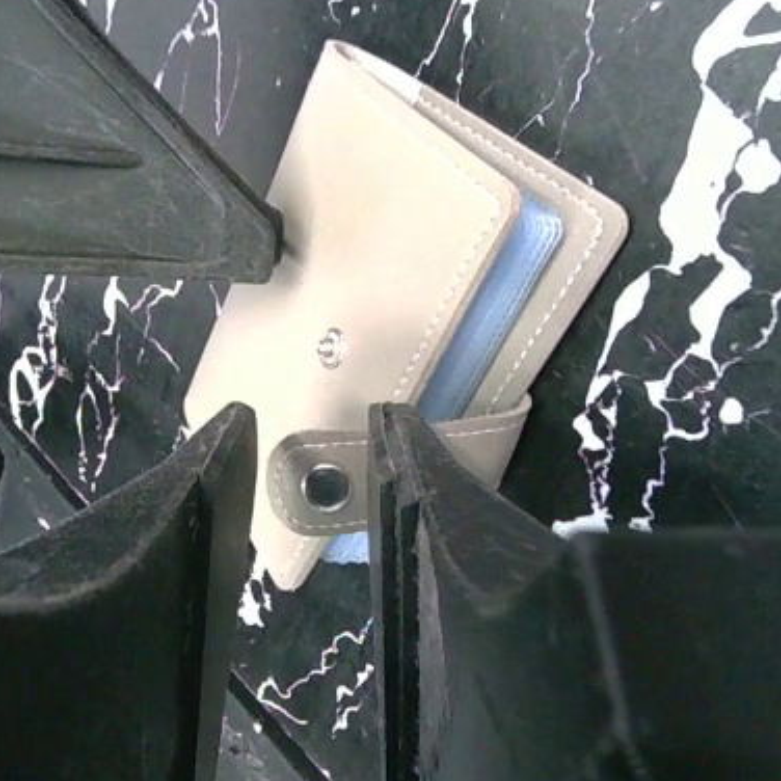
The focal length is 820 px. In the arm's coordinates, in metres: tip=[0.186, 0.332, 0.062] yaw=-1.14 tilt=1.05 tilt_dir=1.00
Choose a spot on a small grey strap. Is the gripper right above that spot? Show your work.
Small grey strap: at (480, 441)
Where the gripper would land: (344, 411)
Error right in the picture ≈ 0.015 m
Error up in the picture ≈ -0.007 m
Picture right, in the arm's axes = (cos(yaw), sin(yaw)) = (cos(-1.14), sin(-1.14)) = (0.418, -0.909)
Picture up, in the arm's axes = (-sin(yaw), cos(yaw)) = (0.909, 0.418)
Move = error right × picture right + error up × picture up = 0.015 × (0.418, -0.909) + (-0.007) × (0.909, 0.418) = (0.000, -0.017) m
Goal = tip + move = (0.186, 0.332) + (0.000, -0.017) = (0.186, 0.315) m
Length of the move = √(0.000² + (-0.017)²) = 0.017 m
Lined up (within 0.02 m)? 0.017 < 0.02, so yes
